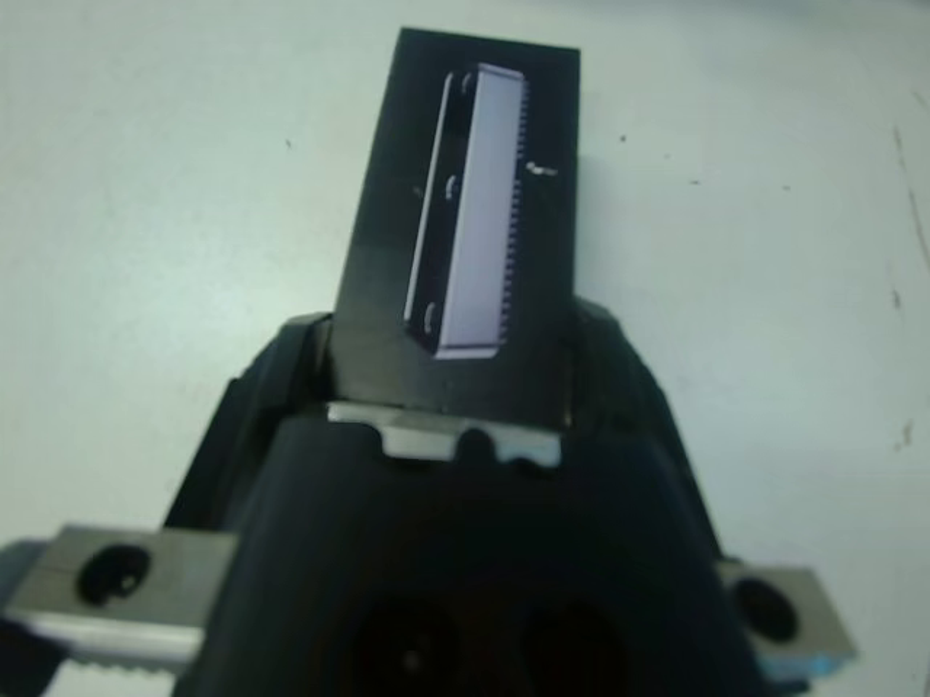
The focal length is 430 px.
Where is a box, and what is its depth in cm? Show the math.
Position in the image: (454, 318)
Endpoints: (358, 214), (573, 241)
Size in pixels = √((573 − 358)² + (241 − 214)²) = 217 px
Real size ≈ 5.2 cm
Distance from the camera = focal length × real size ÷ size in pixels = 430 × 5.2 ÷ 217 = 10.3 cm
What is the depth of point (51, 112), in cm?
15.8
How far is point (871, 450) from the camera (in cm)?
14.0
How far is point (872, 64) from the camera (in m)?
0.170
